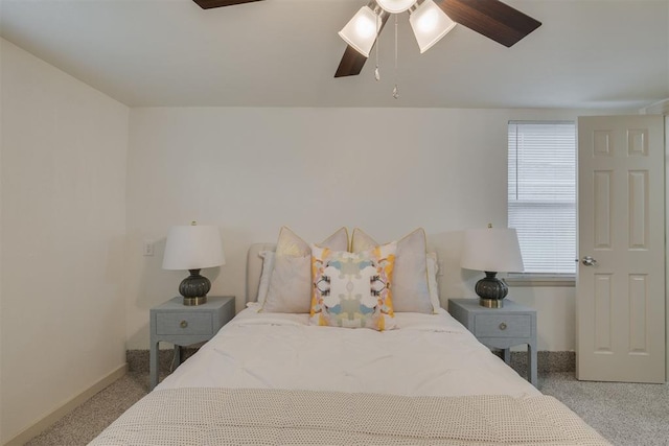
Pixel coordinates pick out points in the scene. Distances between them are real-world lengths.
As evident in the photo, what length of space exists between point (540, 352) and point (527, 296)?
470mm

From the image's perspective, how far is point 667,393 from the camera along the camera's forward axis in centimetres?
244

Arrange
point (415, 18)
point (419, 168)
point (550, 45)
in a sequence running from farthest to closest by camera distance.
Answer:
point (419, 168) > point (550, 45) > point (415, 18)

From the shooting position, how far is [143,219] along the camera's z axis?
282 centimetres

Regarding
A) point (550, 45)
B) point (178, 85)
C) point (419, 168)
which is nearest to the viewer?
point (550, 45)

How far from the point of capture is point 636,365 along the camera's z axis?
259 cm

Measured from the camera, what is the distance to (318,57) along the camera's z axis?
6.47ft

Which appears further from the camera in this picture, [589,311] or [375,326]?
[589,311]

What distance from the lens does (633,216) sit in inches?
103

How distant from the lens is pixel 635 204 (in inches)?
103

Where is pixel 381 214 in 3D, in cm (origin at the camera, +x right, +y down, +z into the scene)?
(39, -7, 280)

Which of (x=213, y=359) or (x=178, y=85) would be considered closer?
(x=213, y=359)

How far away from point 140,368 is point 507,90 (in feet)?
11.8

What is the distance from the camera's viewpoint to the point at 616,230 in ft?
8.58

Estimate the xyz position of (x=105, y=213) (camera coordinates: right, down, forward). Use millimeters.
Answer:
(-1767, -72, 2590)

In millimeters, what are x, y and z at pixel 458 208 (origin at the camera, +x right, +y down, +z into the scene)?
(1035, -122, 2811)

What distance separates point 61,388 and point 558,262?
3771 mm

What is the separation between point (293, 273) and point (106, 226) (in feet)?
5.10

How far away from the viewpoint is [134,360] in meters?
2.79

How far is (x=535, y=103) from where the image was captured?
269cm

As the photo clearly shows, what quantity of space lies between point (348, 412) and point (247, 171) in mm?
2210

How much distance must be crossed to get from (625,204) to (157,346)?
368cm

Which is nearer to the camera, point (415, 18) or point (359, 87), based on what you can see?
point (415, 18)
